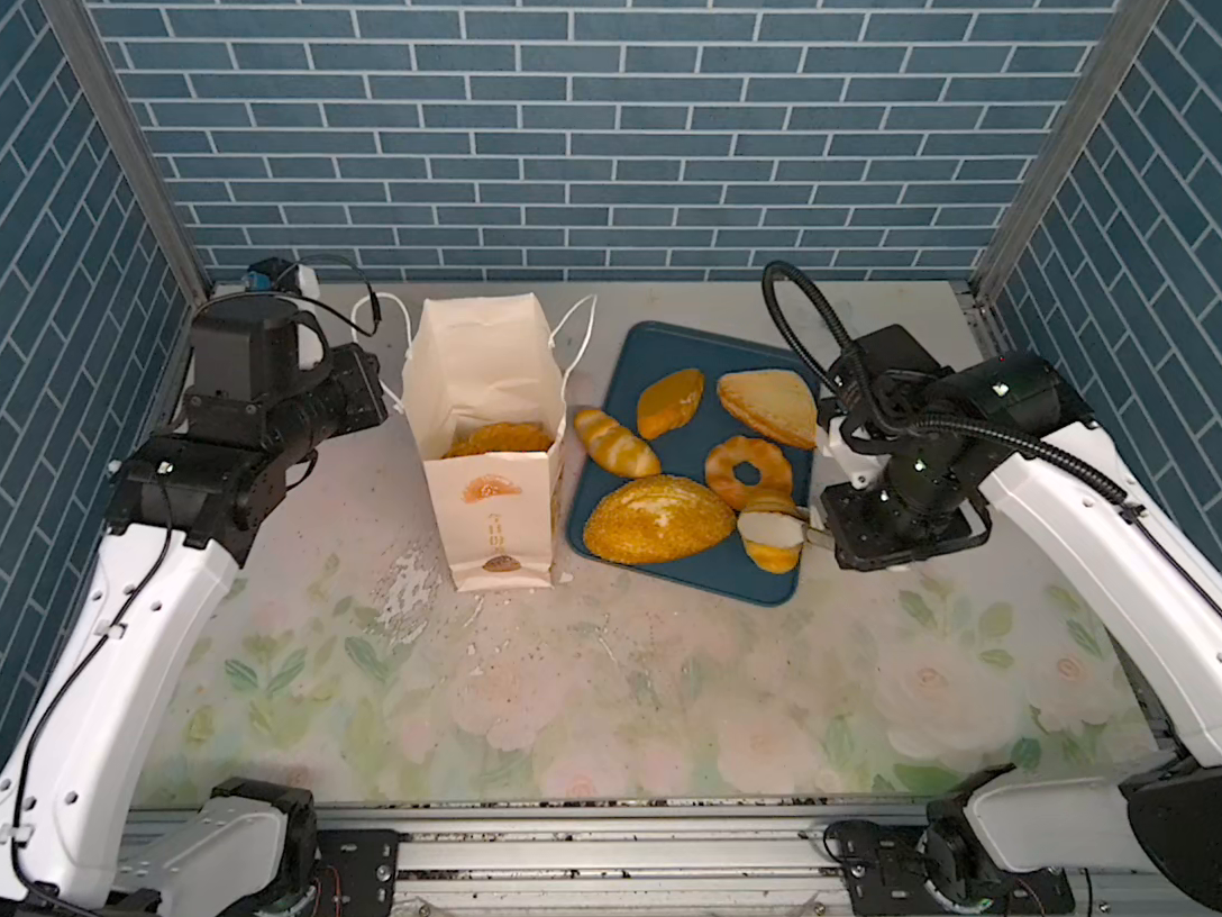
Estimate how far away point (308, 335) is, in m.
0.565
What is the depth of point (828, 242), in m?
1.227
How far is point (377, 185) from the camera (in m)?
1.152
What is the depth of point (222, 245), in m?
1.238
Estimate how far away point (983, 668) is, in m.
0.883
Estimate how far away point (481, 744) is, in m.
0.831
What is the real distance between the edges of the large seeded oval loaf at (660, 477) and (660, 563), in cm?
9.6
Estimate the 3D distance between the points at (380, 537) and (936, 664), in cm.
63.5
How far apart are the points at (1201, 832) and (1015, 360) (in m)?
0.265
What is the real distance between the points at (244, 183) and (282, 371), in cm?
69.5
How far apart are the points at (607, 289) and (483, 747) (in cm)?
66.4
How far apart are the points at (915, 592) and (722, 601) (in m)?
0.223
